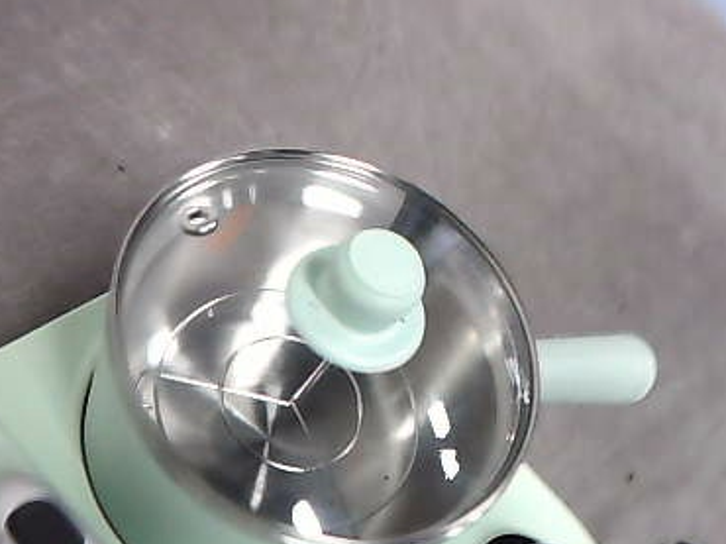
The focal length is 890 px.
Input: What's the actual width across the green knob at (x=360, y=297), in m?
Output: Around 0.044 m.
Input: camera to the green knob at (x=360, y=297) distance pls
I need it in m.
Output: Around 0.277 m.
